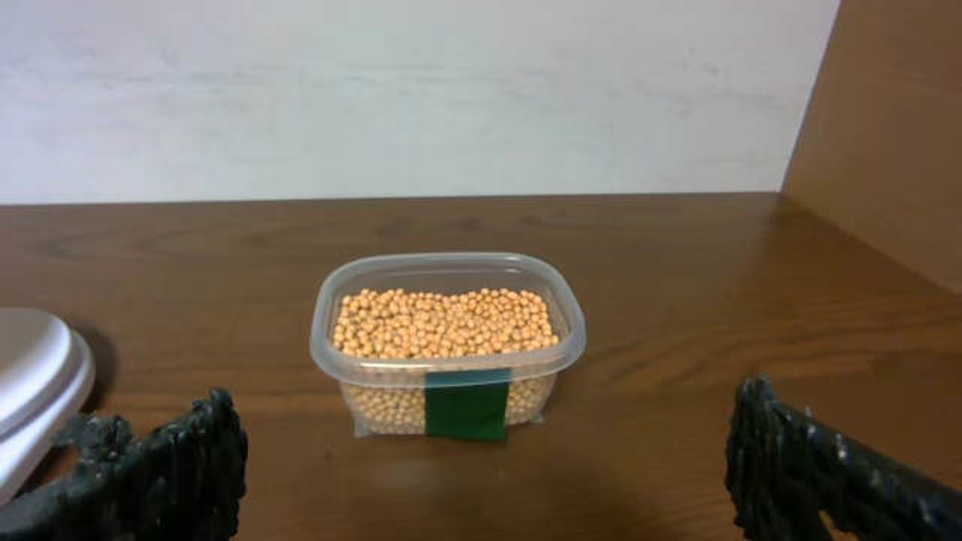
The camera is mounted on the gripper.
[request] Sideways move to line up with the white scale at 45,352, please.
[reply] About 26.4 cm left.
[request] Question for the scene: gripper goes 9.1 cm ahead in its facing direction — is the white scale at 45,352 still beyond it? (yes/no)
[reply] Yes
